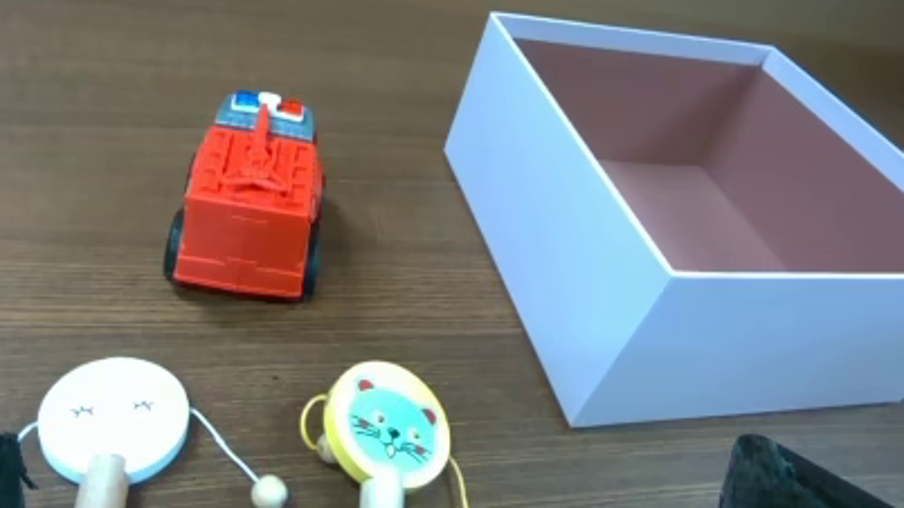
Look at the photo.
**How long does the red toy truck at (243, 246) measure from end to end? Round it.**
8 centimetres

**Measure the width of the red toy truck at (243, 246) from the image. Round it.**
5 centimetres

